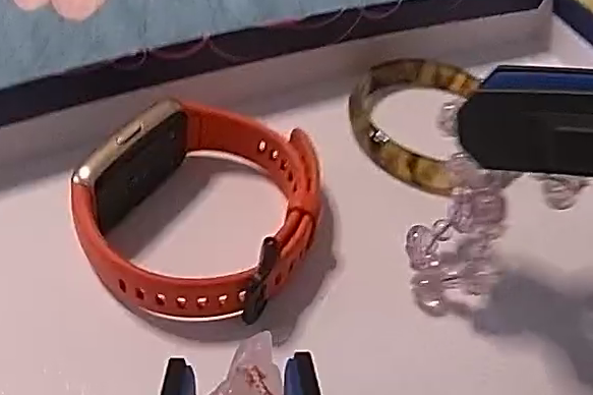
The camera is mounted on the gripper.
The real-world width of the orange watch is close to 64 mm.
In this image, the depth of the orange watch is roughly 175 mm.
